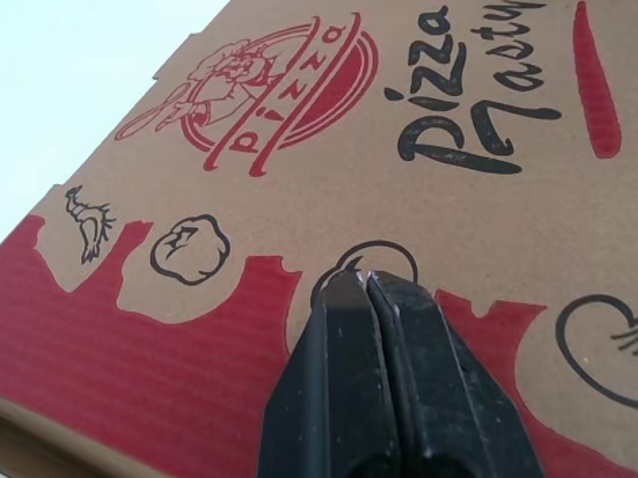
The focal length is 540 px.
Prompt: Give the depth of the lid at pixel (454, 130) relative to the camera. [millimetres] Format: JSON
Response: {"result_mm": 133}

Prompt: distance from camera to the spot at pixel (96, 421) in millimetres? Format: JSON
Response: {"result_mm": 110}

Prompt: Depth check: which is nearer the camera, the spot at pixel (178, 164) or the spot at pixel (3, 470)? Format: JSON
Response: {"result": "spot at pixel (3, 470)"}

Prompt: Where along the depth axis is the spot at pixel (602, 382), counting from the camera in millimetres? Format: JSON
Response: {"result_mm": 84}

Prompt: Depth to the spot at pixel (564, 98), please. [millimetres] Format: JSON
Response: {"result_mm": 127}

Prompt: Range to the spot at pixel (562, 126) in millimetres? Format: JSON
Response: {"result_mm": 122}

Prompt: Estimate how far from the lens the spot at pixel (191, 447) is. [millimetres] Format: JSON
Response: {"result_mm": 99}

Prompt: Please give distance of the lid at pixel (454, 130) from the spot at pixel (96, 421). [millimetres] Format: JSON
Response: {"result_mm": 105}

